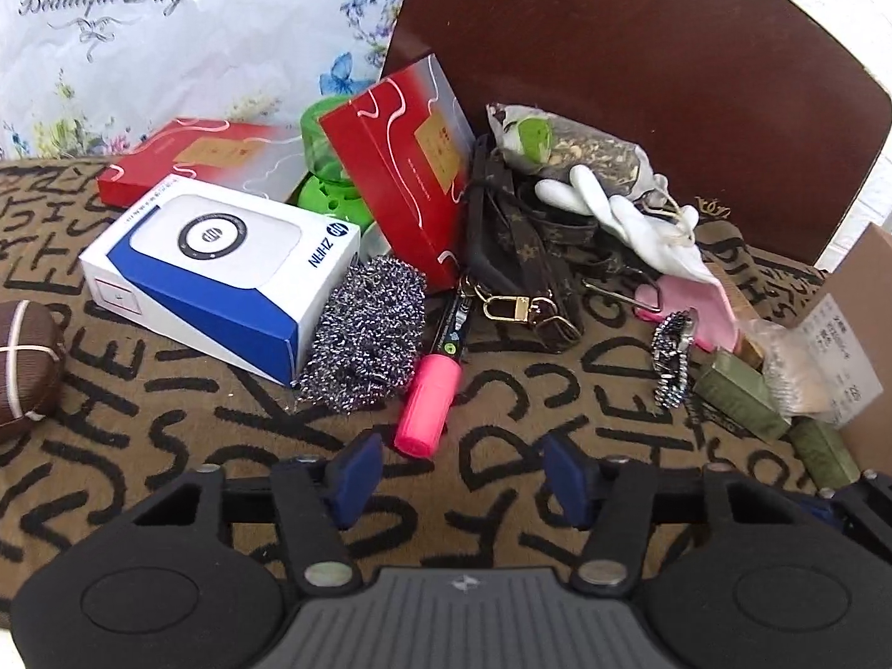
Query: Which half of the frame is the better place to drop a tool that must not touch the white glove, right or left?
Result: Left.
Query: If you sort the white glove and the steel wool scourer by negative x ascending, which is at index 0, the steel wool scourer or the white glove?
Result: The white glove.
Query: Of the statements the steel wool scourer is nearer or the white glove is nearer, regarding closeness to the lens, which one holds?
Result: The steel wool scourer is nearer.
